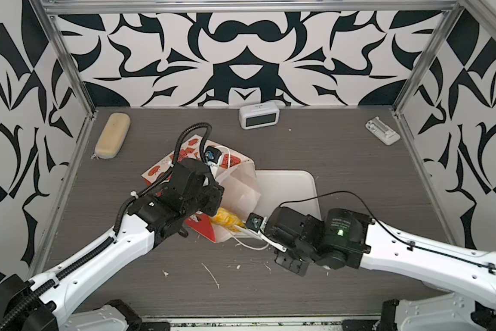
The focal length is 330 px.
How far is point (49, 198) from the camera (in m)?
1.014
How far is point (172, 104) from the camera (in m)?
1.261
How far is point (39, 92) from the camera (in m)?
0.966
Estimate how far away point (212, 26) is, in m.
1.026
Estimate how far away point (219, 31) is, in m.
1.038
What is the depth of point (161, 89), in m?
1.204
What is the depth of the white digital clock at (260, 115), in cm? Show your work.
Endpoints: (238, 118), (281, 112)
Real size ≈ 15.3 cm
Apparent size = √((281 − 238)² + (118 − 112)²) = 43 px
Distance = focal length × real size ÷ apparent size = 330 × 15.3 ÷ 43 = 117.4 cm
